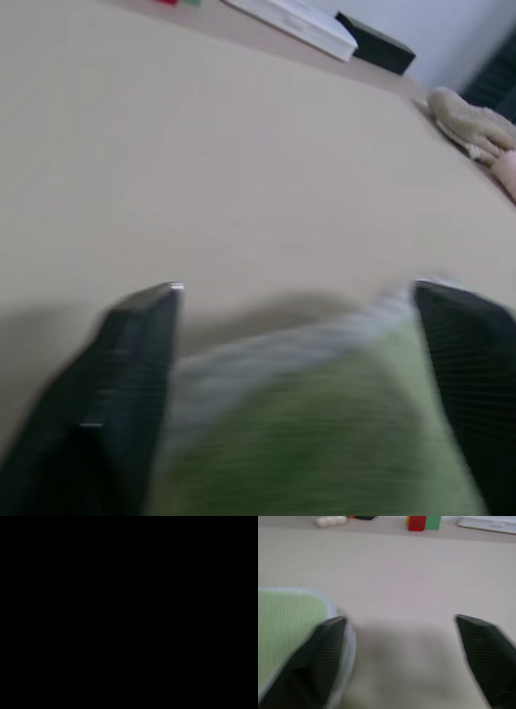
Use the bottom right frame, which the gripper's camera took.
Report the depth value at the towel located at 291,624. Report lengths in cm.

11.0

distance from camera to pixel 407,644 in cm?

13.2

Quick one: depth of pixel 482,530 in cm?

39.5

